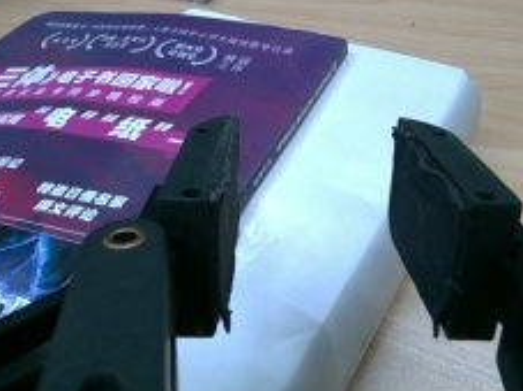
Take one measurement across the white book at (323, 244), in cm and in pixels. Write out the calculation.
Real span ≈ 5.3 cm
Edges: (249, 207), (401, 283)
Span in pixels = √((401 − 249)² + (283 − 207)²) = 170 px
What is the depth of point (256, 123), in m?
0.175
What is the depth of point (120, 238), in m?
0.072
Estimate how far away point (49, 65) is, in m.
0.229
